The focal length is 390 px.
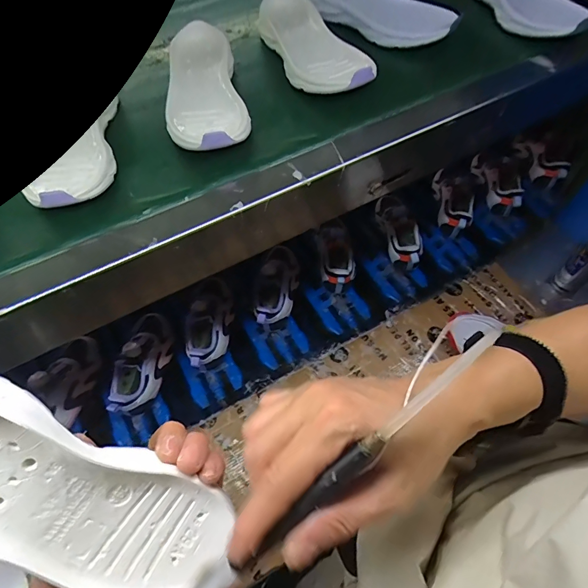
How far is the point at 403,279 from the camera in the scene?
76.6 centimetres

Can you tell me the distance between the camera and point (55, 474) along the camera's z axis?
0.22 m

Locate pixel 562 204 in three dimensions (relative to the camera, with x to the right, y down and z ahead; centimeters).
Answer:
(56.4, -18.8, 82.6)

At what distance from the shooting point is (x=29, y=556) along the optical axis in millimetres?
209

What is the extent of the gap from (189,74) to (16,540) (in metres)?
0.42

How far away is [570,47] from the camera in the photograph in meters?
0.41

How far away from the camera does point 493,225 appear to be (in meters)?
0.80

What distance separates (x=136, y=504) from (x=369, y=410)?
0.16 metres

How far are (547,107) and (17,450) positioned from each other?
0.68 meters

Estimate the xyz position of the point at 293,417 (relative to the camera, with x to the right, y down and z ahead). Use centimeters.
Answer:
(0.0, 6.9, 21.9)

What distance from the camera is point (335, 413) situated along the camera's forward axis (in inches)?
8.01

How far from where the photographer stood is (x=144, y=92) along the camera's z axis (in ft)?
1.43

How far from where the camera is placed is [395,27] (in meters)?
0.44

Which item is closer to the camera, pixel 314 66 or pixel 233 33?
pixel 314 66

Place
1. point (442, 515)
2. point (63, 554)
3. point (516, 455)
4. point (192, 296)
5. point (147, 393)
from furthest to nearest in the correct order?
point (192, 296), point (147, 393), point (516, 455), point (442, 515), point (63, 554)

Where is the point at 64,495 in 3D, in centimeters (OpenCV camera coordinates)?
(-12.9, 11.3, 22.1)

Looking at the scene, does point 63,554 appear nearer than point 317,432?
No

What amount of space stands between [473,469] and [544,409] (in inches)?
3.49

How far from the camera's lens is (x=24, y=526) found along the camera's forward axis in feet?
0.69

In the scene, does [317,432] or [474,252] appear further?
[474,252]

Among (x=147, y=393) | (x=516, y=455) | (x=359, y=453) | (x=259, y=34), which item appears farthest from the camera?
(x=147, y=393)

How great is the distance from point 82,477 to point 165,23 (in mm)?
506

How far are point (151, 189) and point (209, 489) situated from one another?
0.27 metres
